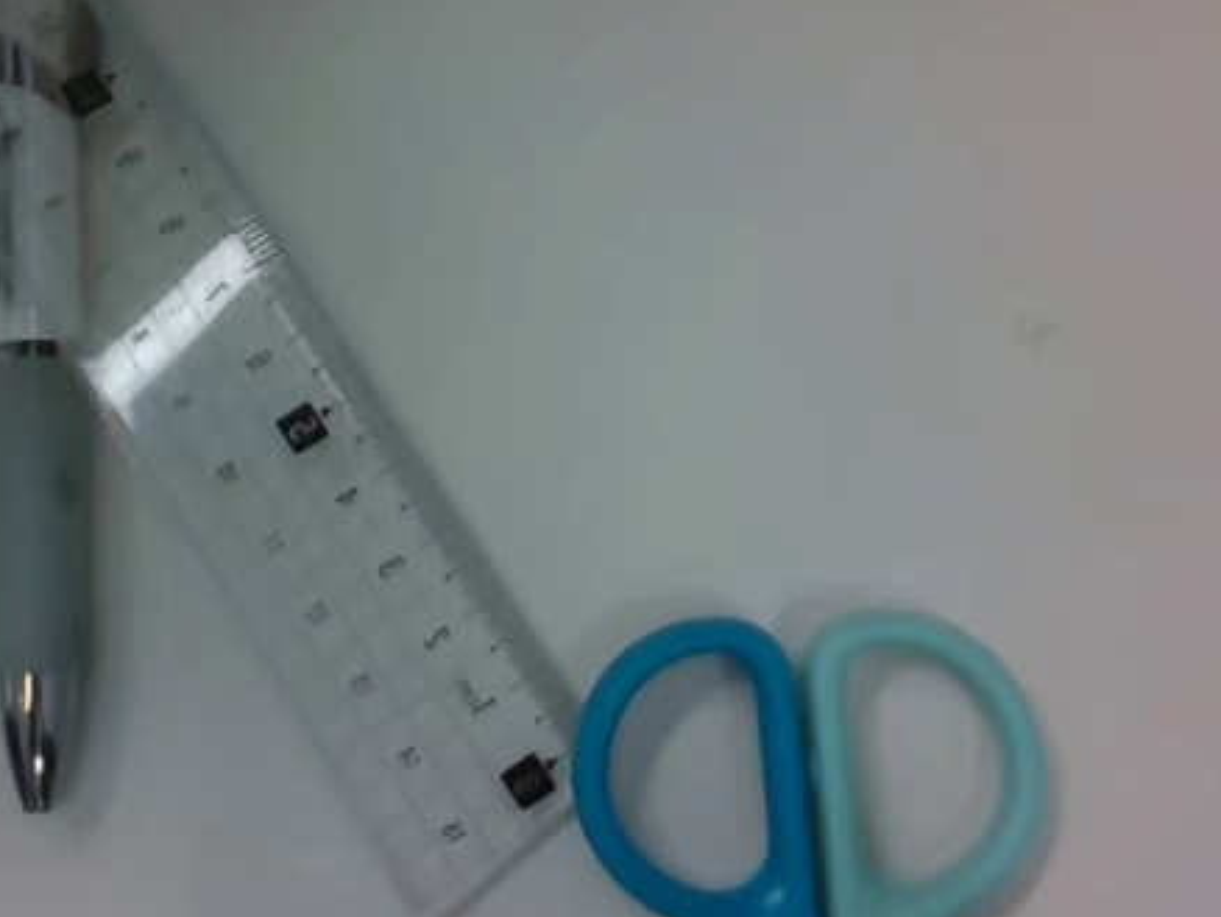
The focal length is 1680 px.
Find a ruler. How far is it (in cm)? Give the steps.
Location: (430, 703)
Edges: (76, 364), (275, 240)
Size in pixels = sqrt((275 - 76)**2 + (364 - 240)**2) = 234 px
Real size ~ 2.9 cm
Depth = focal length * real size / size in pixels = 1680 * 2.9 / 234 = 20.8 cm
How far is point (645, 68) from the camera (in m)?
0.214
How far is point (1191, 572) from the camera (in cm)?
19.6
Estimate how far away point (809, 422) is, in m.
0.203
